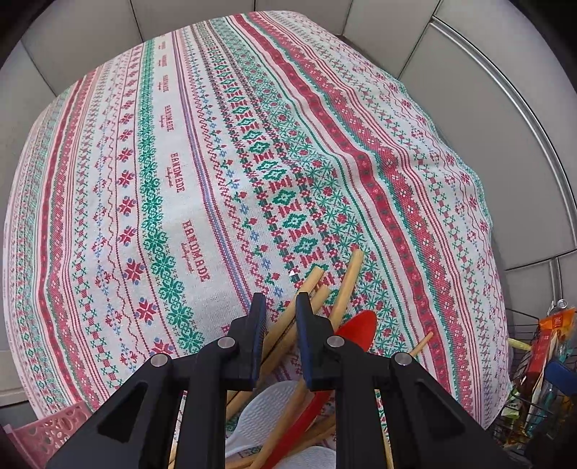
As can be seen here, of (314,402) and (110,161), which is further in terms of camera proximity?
(110,161)

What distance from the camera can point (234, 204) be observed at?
5.64 inches

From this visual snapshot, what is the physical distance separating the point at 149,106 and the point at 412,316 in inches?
12.33

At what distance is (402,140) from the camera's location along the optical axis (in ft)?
0.572

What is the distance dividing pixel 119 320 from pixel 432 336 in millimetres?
239

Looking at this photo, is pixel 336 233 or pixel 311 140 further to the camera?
pixel 311 140

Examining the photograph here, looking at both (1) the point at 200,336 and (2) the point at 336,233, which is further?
(2) the point at 336,233

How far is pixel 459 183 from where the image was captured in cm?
16.5

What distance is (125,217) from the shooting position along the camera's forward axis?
0.141m

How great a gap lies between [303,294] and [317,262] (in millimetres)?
31

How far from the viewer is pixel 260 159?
161mm

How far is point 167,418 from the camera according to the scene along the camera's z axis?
0.046 meters

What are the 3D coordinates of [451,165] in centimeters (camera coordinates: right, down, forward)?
(18.2, -8.5, 17.5)

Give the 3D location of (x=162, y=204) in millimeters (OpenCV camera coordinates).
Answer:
(-88, -29, 144)

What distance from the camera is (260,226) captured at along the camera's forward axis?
14.3 cm

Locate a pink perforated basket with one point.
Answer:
[47,433]

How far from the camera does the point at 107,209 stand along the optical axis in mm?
141

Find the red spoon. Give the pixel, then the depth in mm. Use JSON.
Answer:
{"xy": [361, 325], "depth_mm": 108}

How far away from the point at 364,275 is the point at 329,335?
7.1 cm
